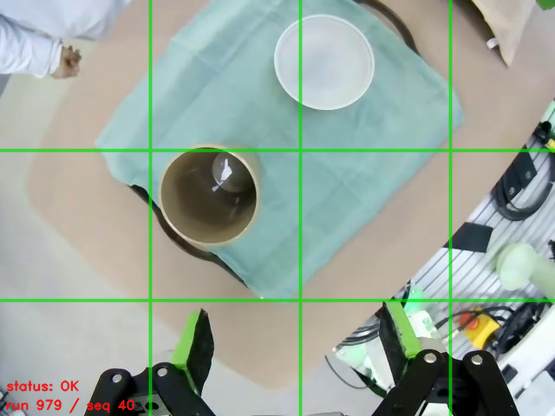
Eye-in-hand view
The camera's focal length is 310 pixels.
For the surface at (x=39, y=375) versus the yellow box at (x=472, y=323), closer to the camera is the yellow box at (x=472, y=323).
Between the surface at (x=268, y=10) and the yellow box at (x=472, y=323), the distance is 73.7 cm.
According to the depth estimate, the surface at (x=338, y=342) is 49.0 cm from the camera.
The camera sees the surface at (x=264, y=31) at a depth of 35.4 cm.
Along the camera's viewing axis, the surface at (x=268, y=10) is 34.2 cm out.
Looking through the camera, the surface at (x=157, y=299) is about 46.9 cm away.
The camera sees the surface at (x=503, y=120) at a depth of 38.7 cm.
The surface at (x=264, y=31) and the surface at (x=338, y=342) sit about 48.4 cm from each other.
